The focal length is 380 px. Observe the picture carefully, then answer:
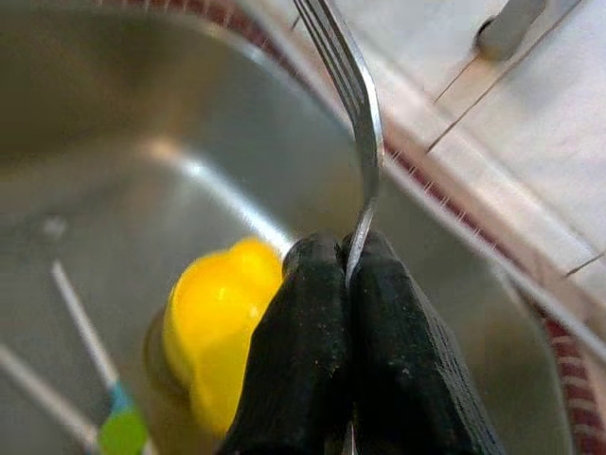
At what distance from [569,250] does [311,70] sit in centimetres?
31.1

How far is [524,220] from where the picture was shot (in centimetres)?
38.2

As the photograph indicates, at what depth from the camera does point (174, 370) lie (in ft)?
0.844

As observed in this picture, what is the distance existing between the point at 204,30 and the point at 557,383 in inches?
14.75

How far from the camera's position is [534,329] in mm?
297

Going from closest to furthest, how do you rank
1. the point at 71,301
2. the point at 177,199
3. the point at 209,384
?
1. the point at 209,384
2. the point at 71,301
3. the point at 177,199

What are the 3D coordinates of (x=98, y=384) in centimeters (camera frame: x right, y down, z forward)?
(-12.9, 10.2, 24.1)

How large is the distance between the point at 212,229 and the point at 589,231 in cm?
36.8

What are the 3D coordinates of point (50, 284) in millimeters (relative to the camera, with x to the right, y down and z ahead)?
(-170, 42, 258)

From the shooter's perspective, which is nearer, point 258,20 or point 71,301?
point 71,301

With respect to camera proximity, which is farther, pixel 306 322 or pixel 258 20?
pixel 258 20

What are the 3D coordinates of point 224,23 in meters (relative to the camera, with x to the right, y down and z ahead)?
(-0.064, -0.171, 0.322)

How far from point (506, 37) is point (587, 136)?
0.134 meters

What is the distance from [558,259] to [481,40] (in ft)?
0.787

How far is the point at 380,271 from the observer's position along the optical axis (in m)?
0.071

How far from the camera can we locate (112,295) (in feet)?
0.918

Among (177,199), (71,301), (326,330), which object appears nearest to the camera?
(326,330)

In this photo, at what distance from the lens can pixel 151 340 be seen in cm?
27.6

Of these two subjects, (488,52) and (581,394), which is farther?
(488,52)

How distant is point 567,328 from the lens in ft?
0.971

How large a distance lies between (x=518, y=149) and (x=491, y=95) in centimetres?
5.8

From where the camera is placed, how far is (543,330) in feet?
0.968

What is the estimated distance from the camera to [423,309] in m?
0.065
